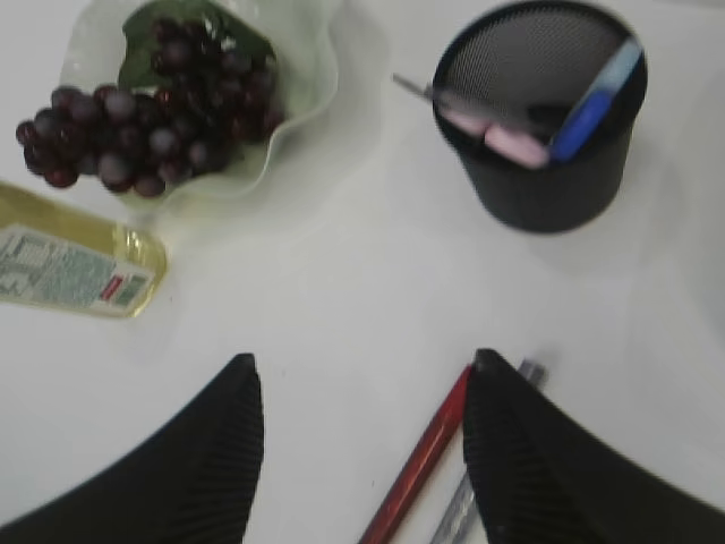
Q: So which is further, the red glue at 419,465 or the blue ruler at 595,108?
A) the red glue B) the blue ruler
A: A) the red glue
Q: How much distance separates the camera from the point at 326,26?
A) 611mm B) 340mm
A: B) 340mm
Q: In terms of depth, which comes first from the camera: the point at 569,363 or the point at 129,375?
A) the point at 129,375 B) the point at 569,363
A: B) the point at 569,363
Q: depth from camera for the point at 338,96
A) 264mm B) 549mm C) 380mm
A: C) 380mm
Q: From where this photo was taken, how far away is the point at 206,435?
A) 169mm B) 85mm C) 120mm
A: B) 85mm
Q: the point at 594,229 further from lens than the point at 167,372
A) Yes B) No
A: B) No
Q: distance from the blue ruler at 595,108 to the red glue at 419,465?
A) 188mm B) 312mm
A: A) 188mm
